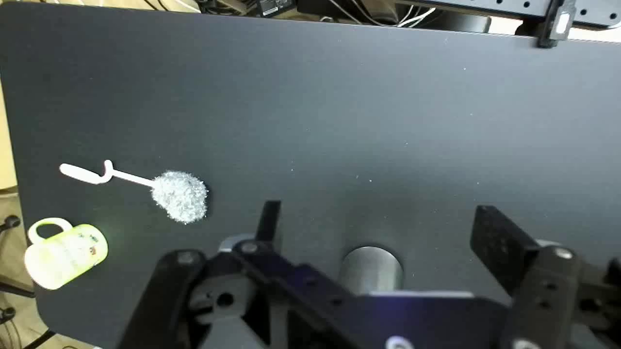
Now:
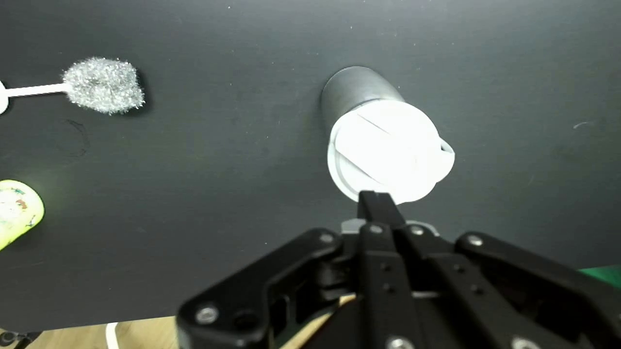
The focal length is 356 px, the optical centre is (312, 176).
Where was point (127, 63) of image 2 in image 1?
[202, 184]
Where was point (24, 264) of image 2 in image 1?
[78, 286]
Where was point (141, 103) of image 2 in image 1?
[202, 216]
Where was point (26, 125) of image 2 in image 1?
[117, 195]
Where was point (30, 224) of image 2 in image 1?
[93, 265]
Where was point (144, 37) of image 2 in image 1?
[222, 168]
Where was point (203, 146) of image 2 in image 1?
hidden
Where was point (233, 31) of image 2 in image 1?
[289, 187]
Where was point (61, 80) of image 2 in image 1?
[151, 179]
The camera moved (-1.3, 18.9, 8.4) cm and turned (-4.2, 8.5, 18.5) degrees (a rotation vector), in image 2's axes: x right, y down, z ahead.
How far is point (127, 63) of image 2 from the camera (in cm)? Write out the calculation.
Same point in image 1: (202, 184)
Lens distortion: small
Corrected for the turn = (202, 184) rotated by (4.2, -8.5, -18.5) degrees = (147, 203)
Parallax in y = 203 − 63 = 140 px
Pixels from centre = 203 − 176 = 27 px
Depth = (focal length × move down − pixels from centre × move ahead) / parallax = (356 × 18.9 − 27 × 8.4) / 140 = (6728.4 − 226.8) / 140 = 6501.6 / 140 = 46.4 cm
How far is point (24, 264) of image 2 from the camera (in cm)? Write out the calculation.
Same point in image 1: (78, 286)
Lens distortion: small
Corrected for the turn = (78, 286) rotated by (4.2, -8.5, -18.5) degrees = (52, 351)
Parallax in y = 351 − 264 = 87 px
Pixels from centre = 351 − 176 = 175 px
Depth = (focal length × move down − pixels from centre × move ahead) / parallax = (356 × 18.9 − 175 × 8.4) / 87 = (6728.4 − 1470) / 87 = 5258.4 / 87 = 60.4 cm
